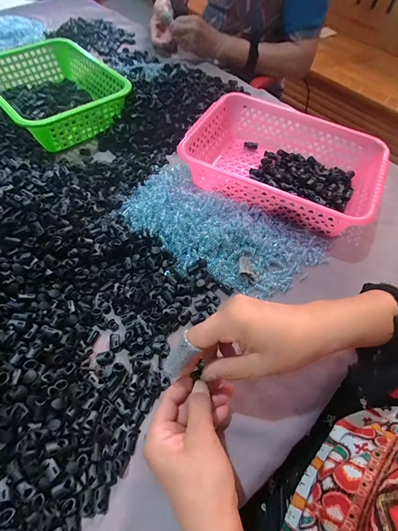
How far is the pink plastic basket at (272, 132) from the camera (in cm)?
51.6
